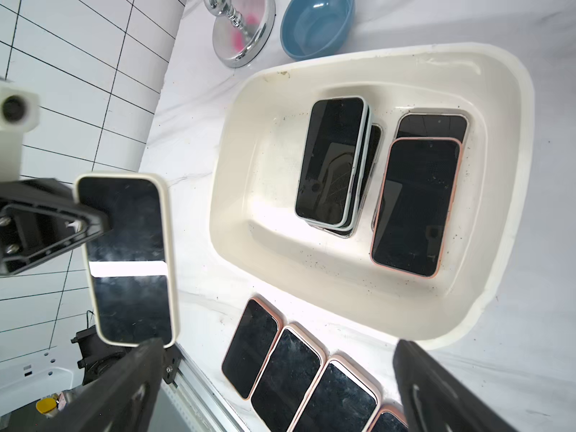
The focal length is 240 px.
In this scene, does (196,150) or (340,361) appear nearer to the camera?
(340,361)

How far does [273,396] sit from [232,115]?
1.373 feet

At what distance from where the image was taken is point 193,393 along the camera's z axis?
469 mm

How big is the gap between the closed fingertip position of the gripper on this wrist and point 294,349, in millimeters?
299

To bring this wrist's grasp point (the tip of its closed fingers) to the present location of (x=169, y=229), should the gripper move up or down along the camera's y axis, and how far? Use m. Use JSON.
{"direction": "up", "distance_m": 0.041}

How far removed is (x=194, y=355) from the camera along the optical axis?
47.8 centimetres

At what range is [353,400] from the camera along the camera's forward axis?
31.5 cm

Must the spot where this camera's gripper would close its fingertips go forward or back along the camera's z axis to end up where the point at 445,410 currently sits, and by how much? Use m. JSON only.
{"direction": "back", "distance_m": 0.023}

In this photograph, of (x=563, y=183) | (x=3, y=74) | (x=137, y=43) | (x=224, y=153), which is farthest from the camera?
(x=137, y=43)

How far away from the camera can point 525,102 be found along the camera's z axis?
211 mm

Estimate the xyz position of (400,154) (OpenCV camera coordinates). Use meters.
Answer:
(0.142, -0.073, 0.314)

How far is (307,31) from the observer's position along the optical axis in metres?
0.410

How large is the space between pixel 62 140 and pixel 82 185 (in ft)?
1.792

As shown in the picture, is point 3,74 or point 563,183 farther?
point 3,74

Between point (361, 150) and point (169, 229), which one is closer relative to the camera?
point (169, 229)

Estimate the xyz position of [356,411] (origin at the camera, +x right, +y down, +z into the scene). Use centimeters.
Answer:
(8.7, 23.3, 31.2)

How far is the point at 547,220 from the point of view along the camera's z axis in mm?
253

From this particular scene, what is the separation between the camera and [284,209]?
1.326ft

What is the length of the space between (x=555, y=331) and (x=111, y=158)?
34.00 inches

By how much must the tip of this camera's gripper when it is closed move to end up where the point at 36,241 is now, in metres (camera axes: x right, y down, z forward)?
(-0.174, -0.034, 0.068)

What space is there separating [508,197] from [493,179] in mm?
68

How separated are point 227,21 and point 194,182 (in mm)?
321

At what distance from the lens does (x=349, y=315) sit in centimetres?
27.4

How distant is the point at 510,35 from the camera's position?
0.930ft

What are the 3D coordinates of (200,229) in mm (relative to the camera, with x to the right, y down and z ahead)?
(-186, 27, 505)

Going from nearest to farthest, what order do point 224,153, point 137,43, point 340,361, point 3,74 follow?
point 340,361
point 224,153
point 3,74
point 137,43

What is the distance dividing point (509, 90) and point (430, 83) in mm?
82
